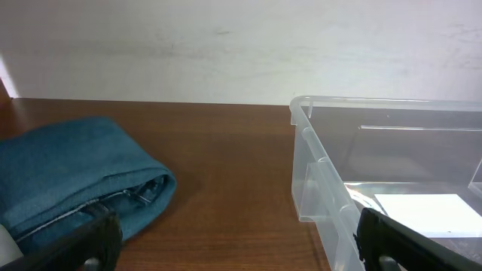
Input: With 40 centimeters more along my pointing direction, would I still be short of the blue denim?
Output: no
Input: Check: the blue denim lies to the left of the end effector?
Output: yes
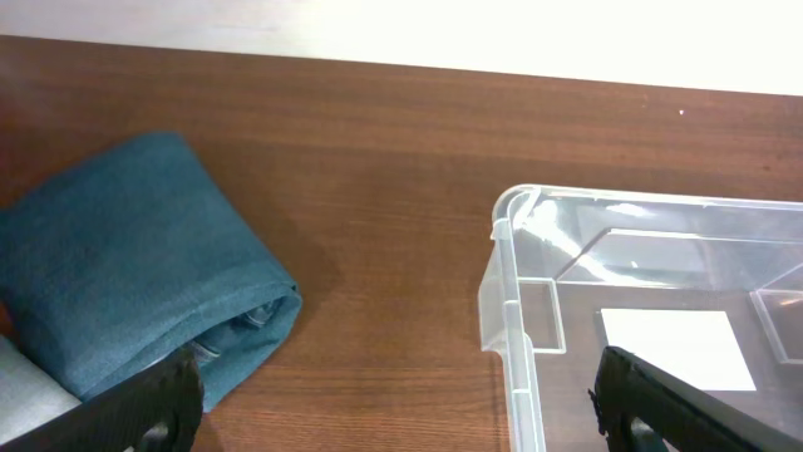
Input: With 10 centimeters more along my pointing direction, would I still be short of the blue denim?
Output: yes
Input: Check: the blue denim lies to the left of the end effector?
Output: yes
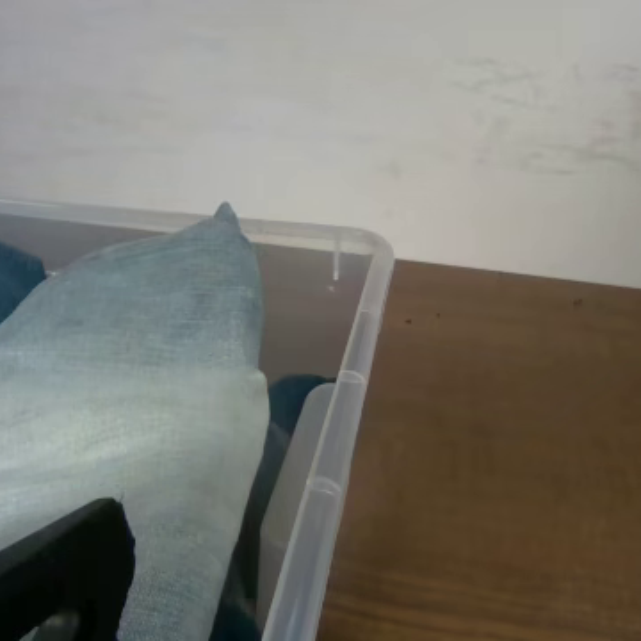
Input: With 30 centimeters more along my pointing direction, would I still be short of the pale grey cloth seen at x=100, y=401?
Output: no
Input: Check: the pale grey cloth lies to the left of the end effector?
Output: yes
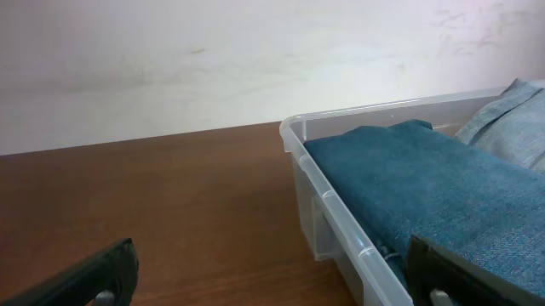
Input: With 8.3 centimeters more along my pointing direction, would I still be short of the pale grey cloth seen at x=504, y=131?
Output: yes
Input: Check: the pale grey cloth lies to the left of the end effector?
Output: no
